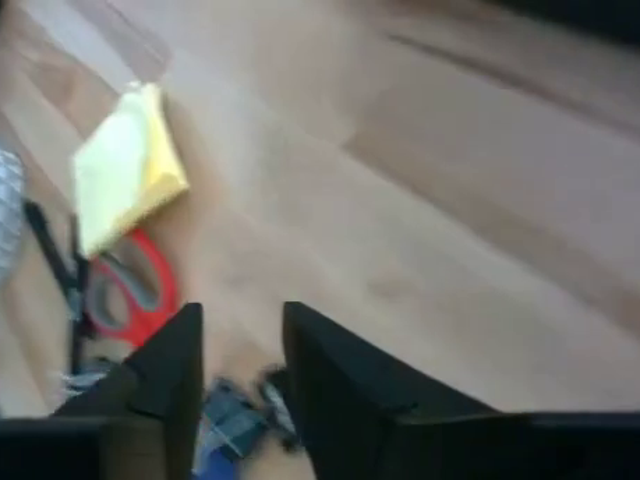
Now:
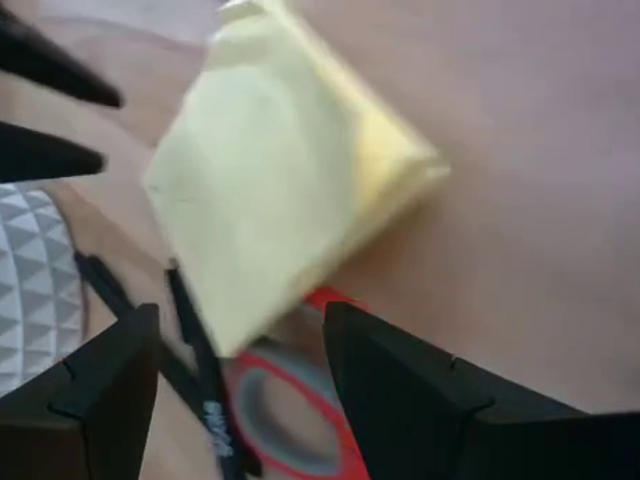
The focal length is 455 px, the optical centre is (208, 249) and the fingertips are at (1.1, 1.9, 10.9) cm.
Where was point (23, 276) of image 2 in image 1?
out of view
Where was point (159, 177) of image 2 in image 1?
[81, 162]
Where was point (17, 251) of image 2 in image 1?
out of view
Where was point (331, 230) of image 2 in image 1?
[136, 198]
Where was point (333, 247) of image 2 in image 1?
[135, 205]
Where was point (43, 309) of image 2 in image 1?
out of view
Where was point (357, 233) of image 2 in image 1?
[146, 201]
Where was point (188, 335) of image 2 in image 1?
[75, 255]
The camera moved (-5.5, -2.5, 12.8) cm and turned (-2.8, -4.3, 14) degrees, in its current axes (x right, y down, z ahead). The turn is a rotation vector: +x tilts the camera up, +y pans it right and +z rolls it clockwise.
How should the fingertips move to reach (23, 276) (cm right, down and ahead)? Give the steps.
Match in image 1: out of view, so can't triangulate
Depth: about 22.5 cm
Right of the camera = (x - centre x) * depth / focal length = (23 - 208) * 22.5 / 455 = -9.1 cm
Down from the camera = (y - centre y) * depth / focal length = (276 - 249) * 22.5 / 455 = 1.3 cm
From the fingertips = (right, down, depth) - fingertips = (-9.1, 1.3, 22.5) - (1.1, 1.9, 10.9) = (-10.2, -0.6, 11.6) cm
Between the fingers? no
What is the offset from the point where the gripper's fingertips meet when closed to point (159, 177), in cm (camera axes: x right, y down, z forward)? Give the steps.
Match in image 1: (81, 162)
Lens distortion: small
With the camera's turn undone = (81, 162) rotated by (2.8, 4.3, -14) degrees = (96, 170)
Disparity in x = 96 - 159 = -63 px
Pixels from centre = 96 - 208 = -112 px
Depth = (focal length * move right - pixels from centre * move ahead) / disparity = (455 * (-5.5) - (-112) * 12.8) / (-63) = (-2502.5 - (-1433.6)) / (-63) = -1068.9 / (-63) = 17.0 cm
Right of the camera = (x - centre x) * depth / focal length = (159 - 208) * 17.0 / 455 = -1.8 cm
Down from the camera = (y - centre y) * depth / focal length = (177 - 249) * 17.0 / 455 = -2.7 cm
From the fingertips = (right, down, depth) - fingertips = (-1.8, -2.7, 17.0) - (1.1, 1.9, 10.9) = (-2.9, -4.6, 6.1) cm
Between the fingers? no
